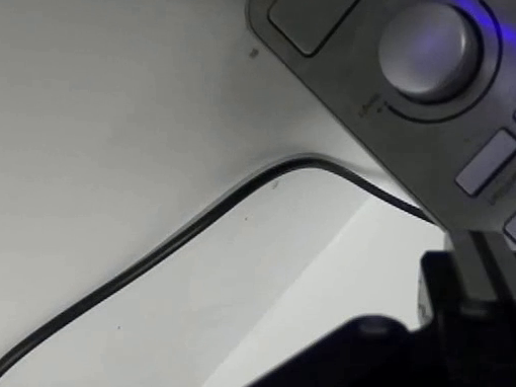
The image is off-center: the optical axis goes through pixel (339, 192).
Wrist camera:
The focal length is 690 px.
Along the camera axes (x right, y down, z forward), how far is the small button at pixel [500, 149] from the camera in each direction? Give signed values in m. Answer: 0.050, -0.013, 0.214
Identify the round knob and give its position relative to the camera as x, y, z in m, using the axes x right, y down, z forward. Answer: 0.028, -0.045, 0.218
